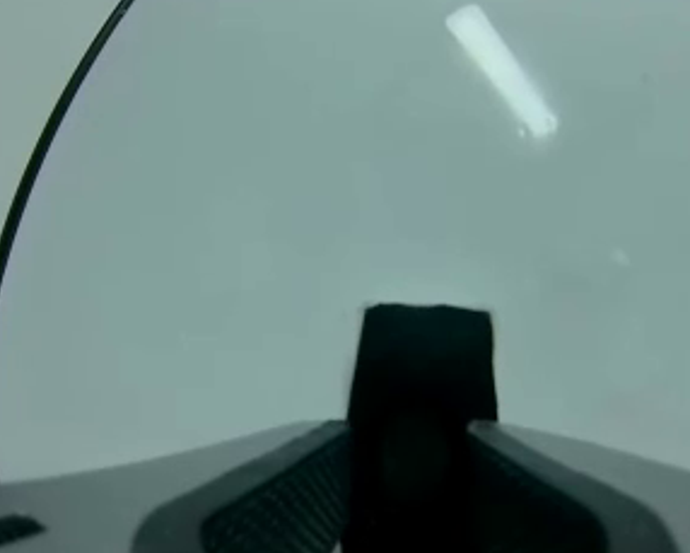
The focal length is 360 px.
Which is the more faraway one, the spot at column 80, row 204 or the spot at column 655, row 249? The spot at column 80, row 204.
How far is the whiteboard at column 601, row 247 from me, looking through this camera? ~15.0 cm.
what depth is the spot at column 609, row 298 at ~14.4 cm.
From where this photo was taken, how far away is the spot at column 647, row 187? ~15.0 cm.
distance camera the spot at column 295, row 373 ~16.9 cm.
